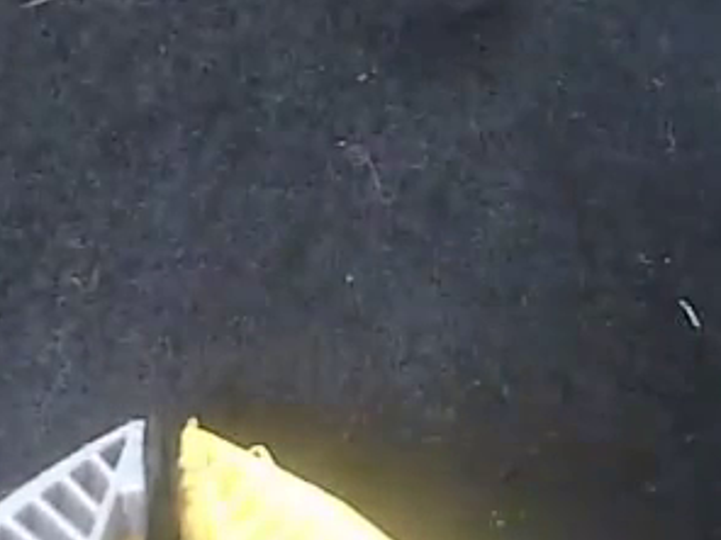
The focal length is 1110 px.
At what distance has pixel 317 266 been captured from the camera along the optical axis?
162 millimetres

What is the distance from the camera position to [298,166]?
16.4 cm

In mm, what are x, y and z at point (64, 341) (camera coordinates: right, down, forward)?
(-42, 10, 156)

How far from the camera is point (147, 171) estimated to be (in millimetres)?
162

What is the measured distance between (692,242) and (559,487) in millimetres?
42

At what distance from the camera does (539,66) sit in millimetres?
171

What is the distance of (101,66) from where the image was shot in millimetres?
164

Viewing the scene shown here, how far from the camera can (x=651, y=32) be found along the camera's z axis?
17.3 centimetres

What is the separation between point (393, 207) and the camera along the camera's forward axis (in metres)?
0.165

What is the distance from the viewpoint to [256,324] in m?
0.160

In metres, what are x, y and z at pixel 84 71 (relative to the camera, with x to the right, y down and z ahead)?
(-0.041, -0.030, 0.163)

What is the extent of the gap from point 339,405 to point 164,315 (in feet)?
0.093

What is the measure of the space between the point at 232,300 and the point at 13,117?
4.2 cm

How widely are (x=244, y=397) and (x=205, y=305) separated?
15 mm

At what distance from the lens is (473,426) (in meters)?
0.161

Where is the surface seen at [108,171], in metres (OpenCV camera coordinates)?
(-0.037, -0.015, 0.161)

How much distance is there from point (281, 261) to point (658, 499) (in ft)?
0.209

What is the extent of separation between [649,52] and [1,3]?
0.099 m
